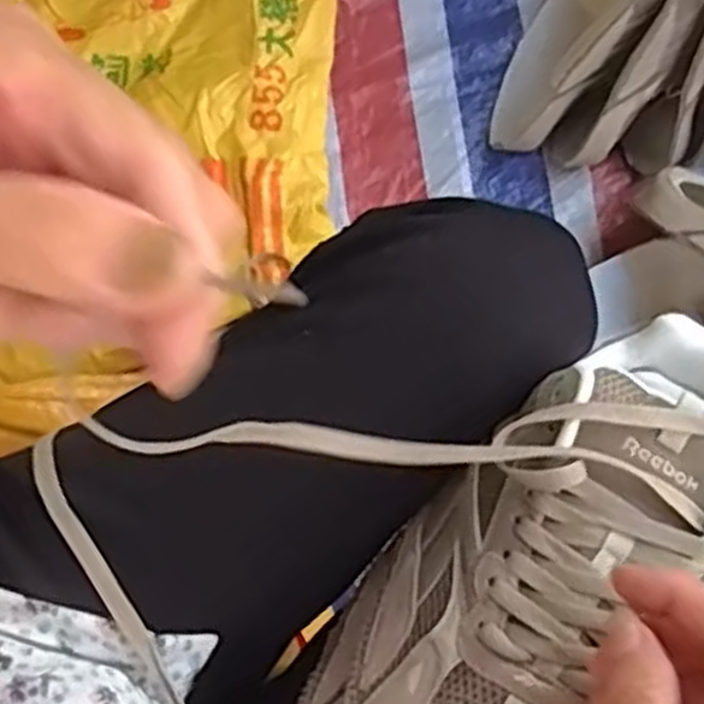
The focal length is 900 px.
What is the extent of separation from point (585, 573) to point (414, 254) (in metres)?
0.155

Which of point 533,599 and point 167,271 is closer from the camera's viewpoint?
point 167,271

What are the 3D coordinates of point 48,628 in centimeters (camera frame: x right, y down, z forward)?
(-12.1, 11.1, 36.9)

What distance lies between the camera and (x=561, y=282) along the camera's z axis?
0.402 meters

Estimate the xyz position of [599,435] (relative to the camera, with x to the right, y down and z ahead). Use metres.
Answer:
(0.098, 0.033, 0.347)

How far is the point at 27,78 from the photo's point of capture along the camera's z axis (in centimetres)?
18.3

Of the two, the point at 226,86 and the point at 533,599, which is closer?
the point at 533,599

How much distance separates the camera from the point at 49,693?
0.335m

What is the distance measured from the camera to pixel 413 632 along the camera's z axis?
35.6cm

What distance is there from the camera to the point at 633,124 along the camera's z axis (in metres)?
0.825

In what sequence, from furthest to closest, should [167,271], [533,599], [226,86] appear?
1. [226,86]
2. [533,599]
3. [167,271]

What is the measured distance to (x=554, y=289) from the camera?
0.398 metres

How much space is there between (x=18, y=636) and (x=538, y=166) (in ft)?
2.109

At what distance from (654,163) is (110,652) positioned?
0.666 meters

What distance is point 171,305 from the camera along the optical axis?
17.3 centimetres

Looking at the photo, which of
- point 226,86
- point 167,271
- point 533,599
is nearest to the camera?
point 167,271

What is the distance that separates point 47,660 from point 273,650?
0.422 feet

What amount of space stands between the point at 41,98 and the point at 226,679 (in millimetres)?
326

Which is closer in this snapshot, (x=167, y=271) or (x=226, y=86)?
(x=167, y=271)

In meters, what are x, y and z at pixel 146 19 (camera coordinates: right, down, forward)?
(-0.192, -0.314, 0.886)

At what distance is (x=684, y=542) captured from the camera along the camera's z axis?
33.2 centimetres

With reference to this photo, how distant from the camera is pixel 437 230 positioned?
40.5 centimetres

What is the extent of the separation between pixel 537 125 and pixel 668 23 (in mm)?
135
